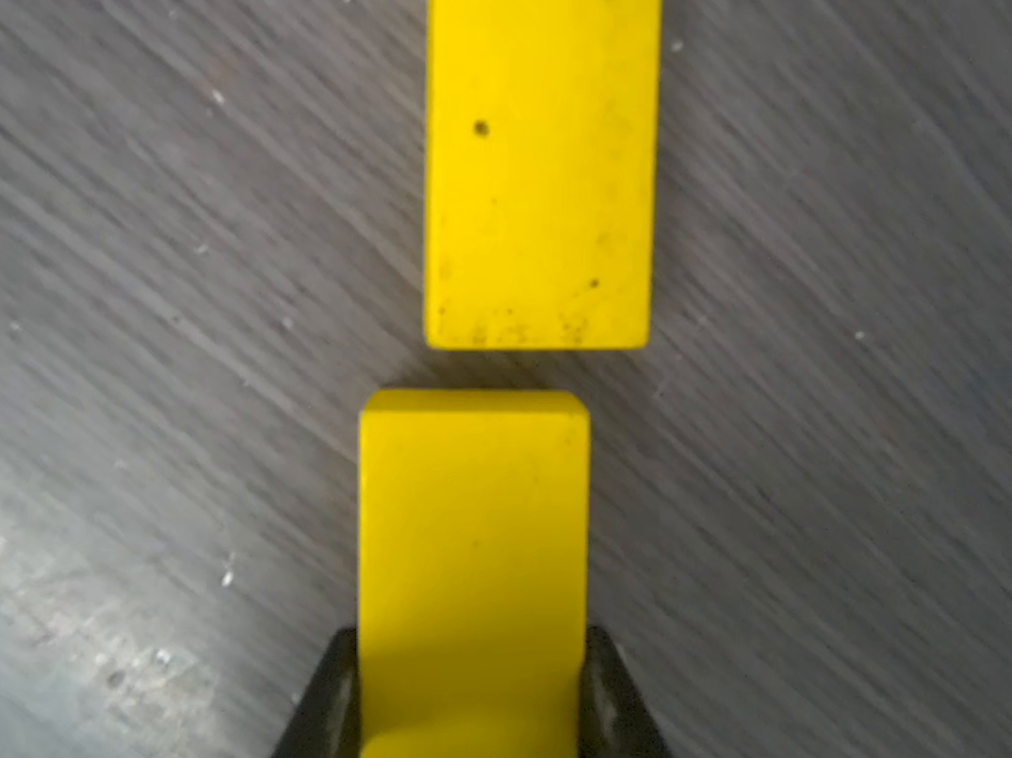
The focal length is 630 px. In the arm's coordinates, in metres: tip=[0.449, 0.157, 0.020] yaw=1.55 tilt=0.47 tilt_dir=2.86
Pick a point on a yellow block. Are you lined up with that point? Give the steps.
Yellow block: pixel (473, 511)
Where the gripper would land: (484, 657)
Gap right in the picture ≈ -0.004 m
Gap up in the picture ≈ 0.025 m
Picture right, in the arm's axes = (cos(yaw), sin(yaw)) = (cos(1.55), sin(1.55)) = (0.021, 1.000)
Picture up, in the arm's axes = (-sin(yaw), cos(yaw)) = (-1.000, 0.021)
Move = gap right × picture right + gap up × picture up = -0.004 × (0.021, 1.000) + 0.025 × (-1.000, 0.021) = (-0.025, -0.003) m
New position = tip + move = (0.449, 0.157) + (-0.025, -0.003) = (0.424, 0.154) m
Distance to move = √((-0.025)² + (-0.003)²) = 0.025 m
Lined up (within 0.02 m)? 0.025 ≥ 0.02, so no
